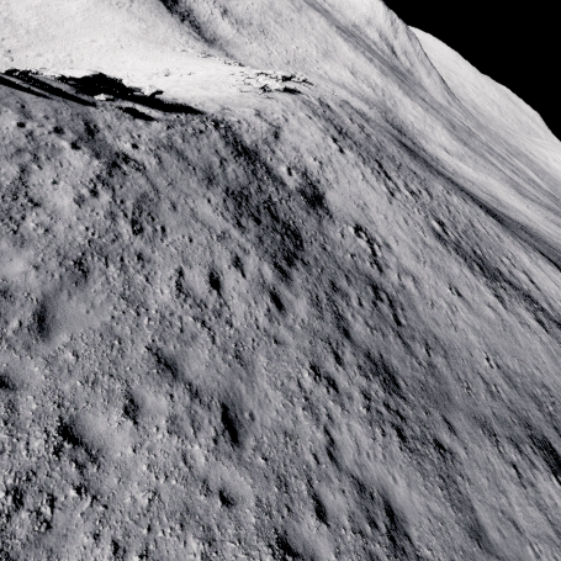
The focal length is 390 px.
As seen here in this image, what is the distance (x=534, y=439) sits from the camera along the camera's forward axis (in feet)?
45.9

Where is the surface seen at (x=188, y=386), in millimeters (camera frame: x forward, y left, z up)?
(8601, 1851, -2110)

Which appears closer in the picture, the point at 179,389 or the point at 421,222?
the point at 179,389

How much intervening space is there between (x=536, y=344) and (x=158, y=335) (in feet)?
66.2

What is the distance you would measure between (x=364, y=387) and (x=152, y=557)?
21.6 feet

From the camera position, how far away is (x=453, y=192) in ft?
121

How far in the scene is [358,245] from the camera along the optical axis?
57.0 ft

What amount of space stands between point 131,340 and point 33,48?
58.6 m

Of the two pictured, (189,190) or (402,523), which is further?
(189,190)

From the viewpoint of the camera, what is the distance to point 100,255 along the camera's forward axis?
9732 mm

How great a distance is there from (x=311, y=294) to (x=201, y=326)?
4.36m

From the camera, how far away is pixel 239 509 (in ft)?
24.5

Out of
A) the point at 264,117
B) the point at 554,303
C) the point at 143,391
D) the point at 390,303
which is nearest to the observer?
the point at 143,391

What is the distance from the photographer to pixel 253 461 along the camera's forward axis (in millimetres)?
8196

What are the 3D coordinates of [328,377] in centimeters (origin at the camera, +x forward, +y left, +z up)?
(1090, -134, -255)

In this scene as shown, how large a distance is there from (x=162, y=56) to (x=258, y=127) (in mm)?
42476

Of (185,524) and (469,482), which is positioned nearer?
(185,524)

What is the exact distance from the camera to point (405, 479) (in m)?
9.89

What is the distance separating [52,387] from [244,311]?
4771 millimetres

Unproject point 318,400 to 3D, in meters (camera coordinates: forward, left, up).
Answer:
(10.21, -1.00, -2.92)

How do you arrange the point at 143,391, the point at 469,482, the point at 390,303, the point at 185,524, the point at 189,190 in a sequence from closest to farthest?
the point at 185,524, the point at 143,391, the point at 469,482, the point at 189,190, the point at 390,303

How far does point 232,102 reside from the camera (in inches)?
970

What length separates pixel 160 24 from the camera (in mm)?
62938
